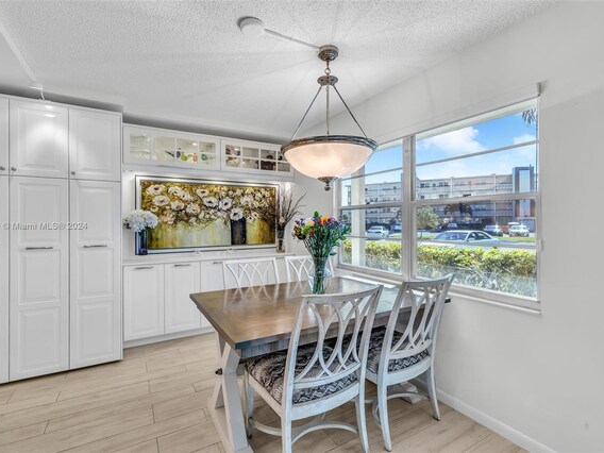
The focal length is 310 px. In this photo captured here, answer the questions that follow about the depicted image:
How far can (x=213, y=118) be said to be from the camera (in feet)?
11.7

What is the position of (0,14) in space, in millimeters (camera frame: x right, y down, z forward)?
(-1735, -1219, 1708)

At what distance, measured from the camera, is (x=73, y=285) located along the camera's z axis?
2753mm

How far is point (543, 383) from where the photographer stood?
1.82 metres

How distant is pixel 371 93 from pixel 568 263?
80.4 inches

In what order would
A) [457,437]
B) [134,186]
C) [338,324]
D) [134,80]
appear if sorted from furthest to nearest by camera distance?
[134,186] → [134,80] → [457,437] → [338,324]

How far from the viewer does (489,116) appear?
216 cm

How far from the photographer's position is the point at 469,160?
7.55ft

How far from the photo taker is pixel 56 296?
268 centimetres

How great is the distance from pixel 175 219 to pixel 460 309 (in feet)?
10.5

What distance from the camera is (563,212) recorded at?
5.72 feet

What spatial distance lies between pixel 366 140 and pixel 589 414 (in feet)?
6.10

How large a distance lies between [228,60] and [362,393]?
8.05 feet

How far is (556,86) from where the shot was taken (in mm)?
1771

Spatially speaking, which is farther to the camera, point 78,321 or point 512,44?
point 78,321

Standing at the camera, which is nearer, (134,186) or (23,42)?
(23,42)

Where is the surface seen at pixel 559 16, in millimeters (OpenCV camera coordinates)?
(1422, -1161, 1757)

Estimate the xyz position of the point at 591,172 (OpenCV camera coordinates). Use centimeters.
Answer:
(148, -27, 163)

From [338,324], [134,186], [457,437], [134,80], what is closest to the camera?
[338,324]

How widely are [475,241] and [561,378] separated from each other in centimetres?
90

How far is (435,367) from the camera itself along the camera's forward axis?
242 centimetres

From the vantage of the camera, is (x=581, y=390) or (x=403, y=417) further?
(x=403, y=417)

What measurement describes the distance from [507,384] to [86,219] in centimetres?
356
